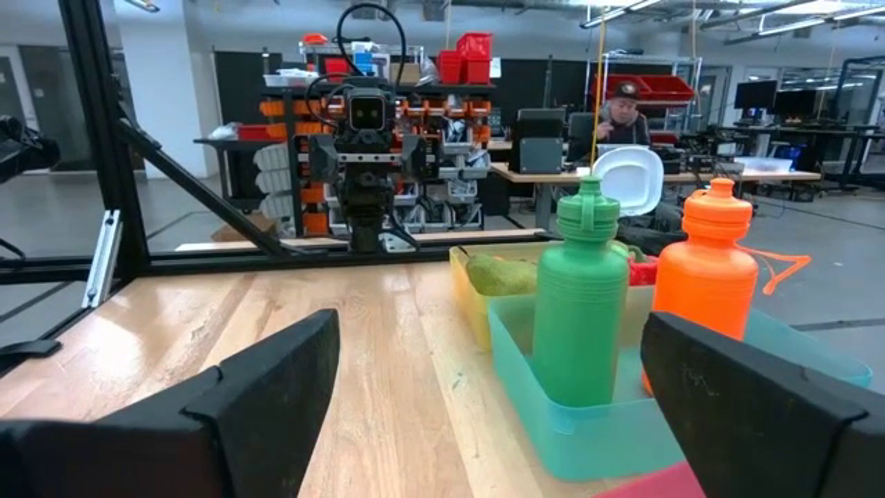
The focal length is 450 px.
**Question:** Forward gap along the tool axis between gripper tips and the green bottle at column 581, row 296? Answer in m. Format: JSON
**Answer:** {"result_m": 0.209}

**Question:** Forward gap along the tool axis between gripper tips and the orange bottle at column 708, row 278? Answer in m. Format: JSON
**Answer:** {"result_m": 0.219}

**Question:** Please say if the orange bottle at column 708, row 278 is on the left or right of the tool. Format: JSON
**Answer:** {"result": "right"}

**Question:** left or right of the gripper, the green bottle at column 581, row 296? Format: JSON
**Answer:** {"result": "right"}

